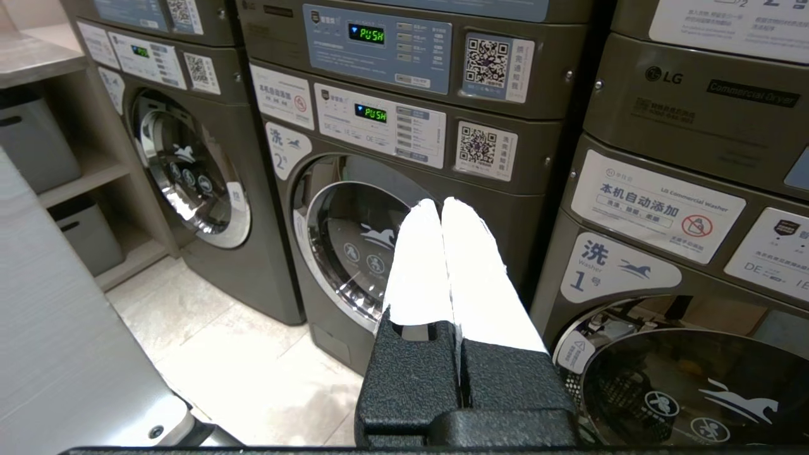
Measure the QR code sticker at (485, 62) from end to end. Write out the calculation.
Physical size ≈ 6.2 cm
Edge pixels: (466, 60), (507, 65)
Size in pixels = √((507 - 466)² + (65 - 60)²) = 41 px
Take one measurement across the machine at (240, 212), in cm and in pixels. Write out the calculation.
Physical size ≈ 98.9 cm
Edge pixels: (158, 38), (293, 323)
Size in pixels = √((293 - 158)² + (323 - 38)²) = 315 px
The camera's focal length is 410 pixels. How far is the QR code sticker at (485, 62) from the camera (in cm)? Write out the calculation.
Distance from the camera = focal length · physical size / size in pixels = 410 · 6.2 / 41 = 62.0 cm
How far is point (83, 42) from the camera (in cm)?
122.2
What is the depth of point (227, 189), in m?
1.214
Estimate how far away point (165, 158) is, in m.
1.333
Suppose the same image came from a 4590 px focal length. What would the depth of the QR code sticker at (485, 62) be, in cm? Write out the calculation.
Distance from the camera = focal length · physical size / size in pixels = 4590 · 6.2 / 41 = 694.1 cm
